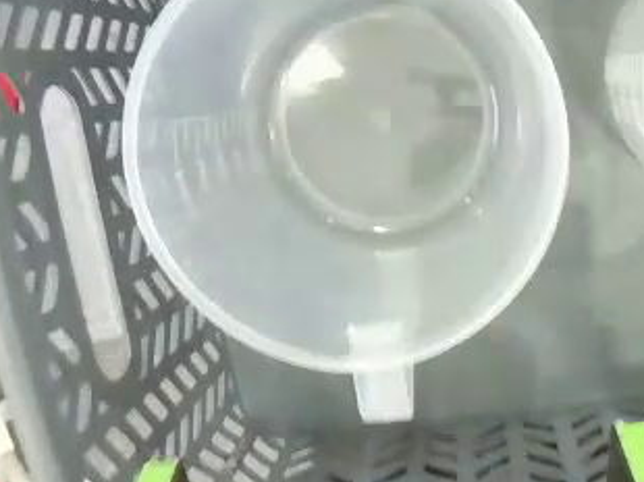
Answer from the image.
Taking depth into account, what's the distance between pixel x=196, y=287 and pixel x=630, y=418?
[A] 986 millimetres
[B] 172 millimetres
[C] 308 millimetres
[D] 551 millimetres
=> B
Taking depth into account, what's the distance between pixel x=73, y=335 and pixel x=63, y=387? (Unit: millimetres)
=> 15 millimetres
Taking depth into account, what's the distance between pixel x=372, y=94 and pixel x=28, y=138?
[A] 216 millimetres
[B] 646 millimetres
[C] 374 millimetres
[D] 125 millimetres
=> D
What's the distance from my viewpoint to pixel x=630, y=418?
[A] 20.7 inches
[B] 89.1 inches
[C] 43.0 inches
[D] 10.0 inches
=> D
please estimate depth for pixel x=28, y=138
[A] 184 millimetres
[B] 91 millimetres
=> A
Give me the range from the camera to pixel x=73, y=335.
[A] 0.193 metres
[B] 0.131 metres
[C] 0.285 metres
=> A
